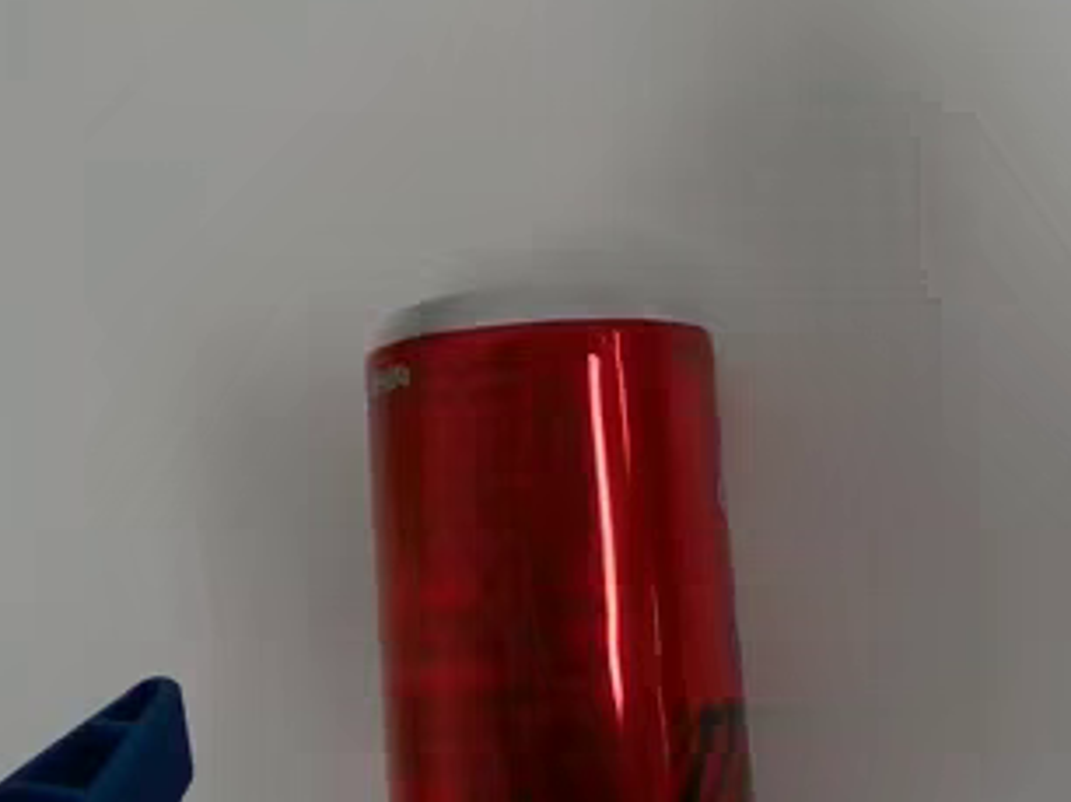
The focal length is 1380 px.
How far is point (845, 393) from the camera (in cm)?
22.8
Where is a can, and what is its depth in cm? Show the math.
Pixel: (565, 695)
Endpoints: (385, 718), (744, 690)
Apparent size = √((744 − 385)² + (718 − 690)²) = 360 px
Real size ≈ 5.0 cm
Distance from the camera = focal length × real size / apparent size = 1380 × 5.0 / 360 = 19.2 cm
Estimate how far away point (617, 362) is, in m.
0.19
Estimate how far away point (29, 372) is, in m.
0.26
